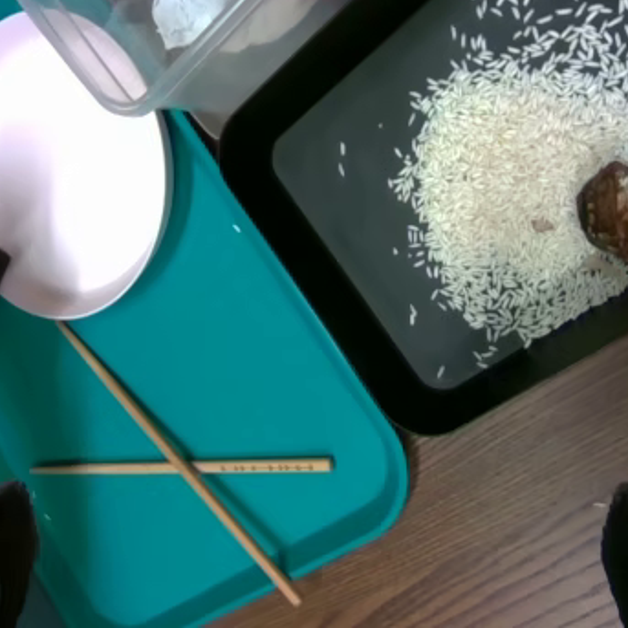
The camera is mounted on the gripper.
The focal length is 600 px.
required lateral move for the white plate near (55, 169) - left
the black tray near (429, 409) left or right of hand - right
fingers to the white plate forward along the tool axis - 31.1 cm
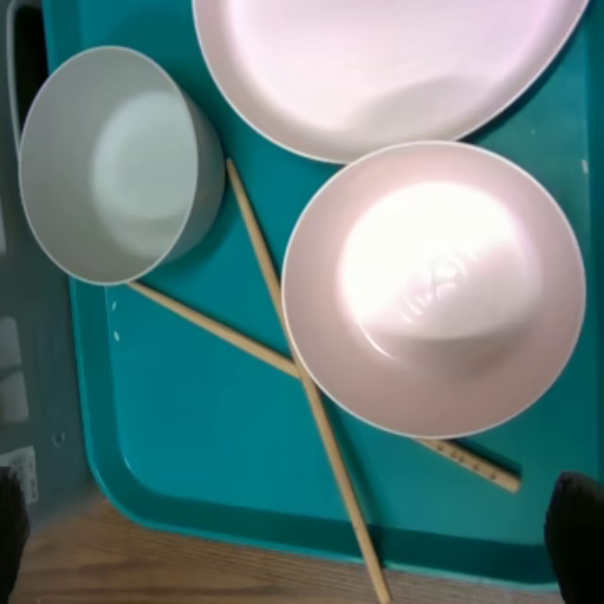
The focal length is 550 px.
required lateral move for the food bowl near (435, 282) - right
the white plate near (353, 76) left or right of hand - right
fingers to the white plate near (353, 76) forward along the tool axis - 21.4 cm
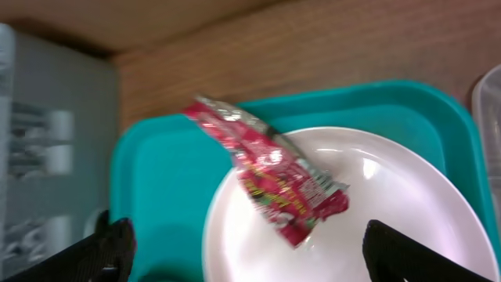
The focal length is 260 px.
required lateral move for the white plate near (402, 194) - right
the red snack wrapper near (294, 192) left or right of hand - right
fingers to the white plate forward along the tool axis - 7.3 cm
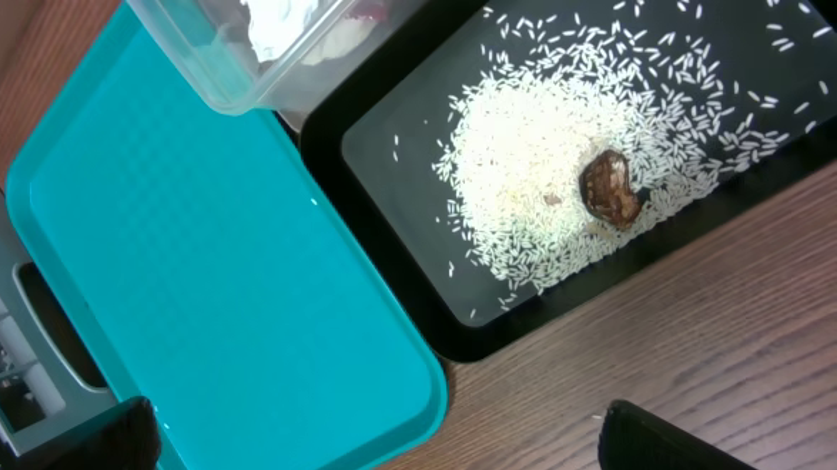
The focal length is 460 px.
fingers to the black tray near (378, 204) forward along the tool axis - 23.9 cm
